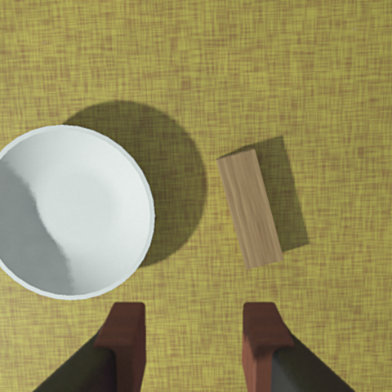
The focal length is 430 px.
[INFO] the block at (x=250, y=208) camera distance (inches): 11.4
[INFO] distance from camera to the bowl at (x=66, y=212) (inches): 12.1
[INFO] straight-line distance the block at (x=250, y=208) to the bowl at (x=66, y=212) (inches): 5.2
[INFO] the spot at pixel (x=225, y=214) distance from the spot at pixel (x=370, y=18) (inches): 6.5
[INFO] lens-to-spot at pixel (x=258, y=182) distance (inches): 11.3
